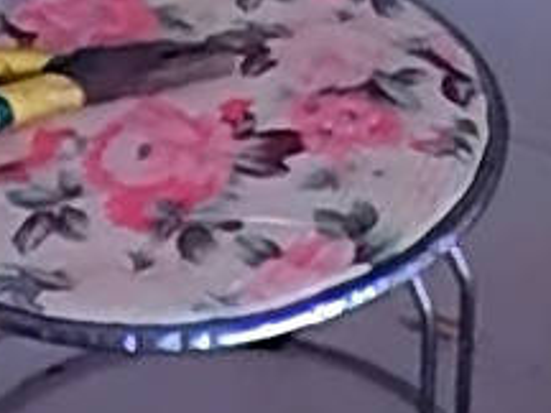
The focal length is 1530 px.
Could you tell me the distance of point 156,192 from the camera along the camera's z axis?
0.628m

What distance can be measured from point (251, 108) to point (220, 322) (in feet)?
0.445

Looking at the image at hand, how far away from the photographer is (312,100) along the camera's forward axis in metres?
0.679

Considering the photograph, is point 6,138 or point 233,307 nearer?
point 233,307

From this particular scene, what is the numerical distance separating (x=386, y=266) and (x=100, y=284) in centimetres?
11.0

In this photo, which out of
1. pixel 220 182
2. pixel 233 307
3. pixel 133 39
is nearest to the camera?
pixel 233 307

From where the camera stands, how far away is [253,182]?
0.634m

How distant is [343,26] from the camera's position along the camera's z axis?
0.723 metres

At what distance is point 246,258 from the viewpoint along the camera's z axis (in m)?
0.596

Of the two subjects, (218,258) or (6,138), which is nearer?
(218,258)

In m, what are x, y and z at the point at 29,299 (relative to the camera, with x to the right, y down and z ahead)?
(-0.093, 0.035, 0.579)

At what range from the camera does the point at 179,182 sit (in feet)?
2.067

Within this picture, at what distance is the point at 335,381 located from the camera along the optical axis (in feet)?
3.180

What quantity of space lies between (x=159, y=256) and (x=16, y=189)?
75mm

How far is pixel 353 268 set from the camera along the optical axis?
1.938 feet

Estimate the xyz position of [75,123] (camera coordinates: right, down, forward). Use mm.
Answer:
(-87, -36, 668)

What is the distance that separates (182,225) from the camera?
60.5 cm

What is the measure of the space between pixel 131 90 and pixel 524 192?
58.3 centimetres

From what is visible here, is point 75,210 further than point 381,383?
No

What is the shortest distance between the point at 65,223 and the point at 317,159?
0.357ft

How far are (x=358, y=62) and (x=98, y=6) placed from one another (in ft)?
0.430

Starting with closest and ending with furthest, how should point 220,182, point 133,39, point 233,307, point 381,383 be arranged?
point 233,307 < point 220,182 < point 133,39 < point 381,383

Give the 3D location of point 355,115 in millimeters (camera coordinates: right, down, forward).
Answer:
(35, -40, 669)
